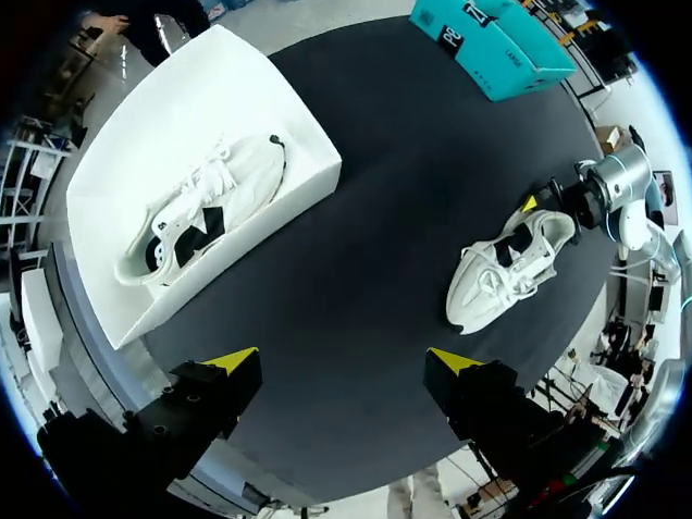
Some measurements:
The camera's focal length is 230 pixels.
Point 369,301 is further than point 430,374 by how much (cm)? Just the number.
23.4
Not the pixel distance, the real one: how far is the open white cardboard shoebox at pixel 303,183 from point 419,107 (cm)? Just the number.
29.1
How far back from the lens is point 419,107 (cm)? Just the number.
31.8
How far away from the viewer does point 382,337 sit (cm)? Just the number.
34.3
